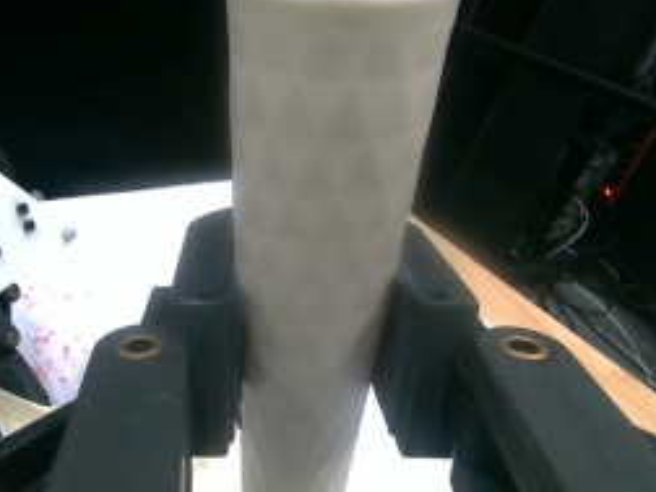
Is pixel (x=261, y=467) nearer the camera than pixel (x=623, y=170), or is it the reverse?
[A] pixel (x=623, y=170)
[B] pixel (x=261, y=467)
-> B
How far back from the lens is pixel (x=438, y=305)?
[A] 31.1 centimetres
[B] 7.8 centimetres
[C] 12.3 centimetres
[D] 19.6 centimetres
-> B
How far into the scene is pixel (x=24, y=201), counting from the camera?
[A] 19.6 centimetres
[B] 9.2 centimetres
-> A
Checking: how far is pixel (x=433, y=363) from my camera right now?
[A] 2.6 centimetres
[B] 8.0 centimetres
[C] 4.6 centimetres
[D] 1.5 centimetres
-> B
